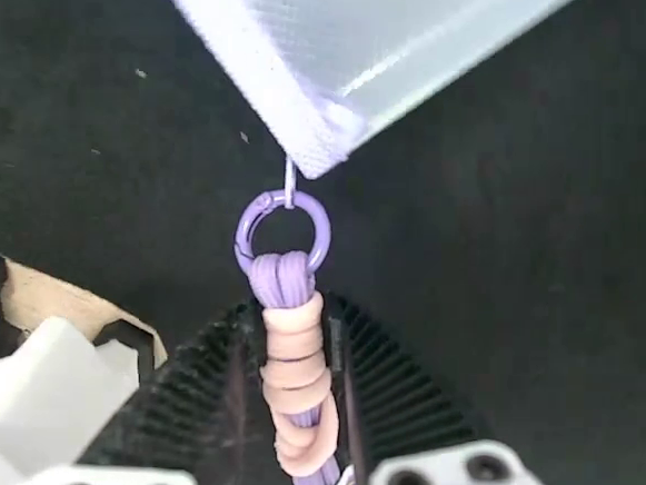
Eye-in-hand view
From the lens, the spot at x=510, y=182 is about 154 mm away.
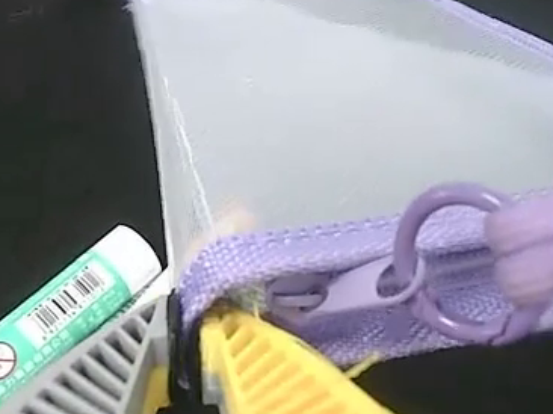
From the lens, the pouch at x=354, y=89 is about 247 mm away.
